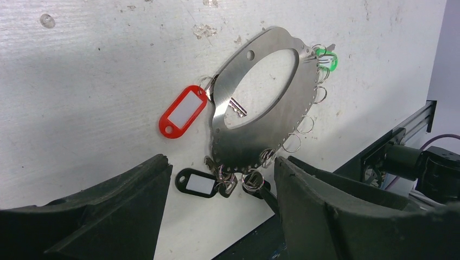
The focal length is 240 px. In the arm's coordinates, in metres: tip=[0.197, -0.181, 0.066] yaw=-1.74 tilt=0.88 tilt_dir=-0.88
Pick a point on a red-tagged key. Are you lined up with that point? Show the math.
Red-tagged key: at (186, 108)
Spot straight below the gripper: (178, 138)
Error right in the image ≈ 0.007 m
Error up in the image ≈ 0.026 m
Image right, in the arm's axes = (cos(yaw), sin(yaw)) = (cos(-1.74), sin(-1.74)) = (-0.168, -0.986)
Image up, in the arm's axes = (-sin(yaw), cos(yaw)) = (0.986, -0.168)
Move = error right * image right + error up * image up = 0.007 * (-0.168, -0.986) + 0.026 * (0.986, -0.168) = (0.024, -0.011) m
Goal = tip + move = (0.197, -0.181) + (0.024, -0.011) = (0.221, -0.192) m
Distance to move = sqrt(0.024^2 + (-0.011)^2) = 0.026 m
Lined up (within 0.02 m)? 0.026 >= 0.02, so no
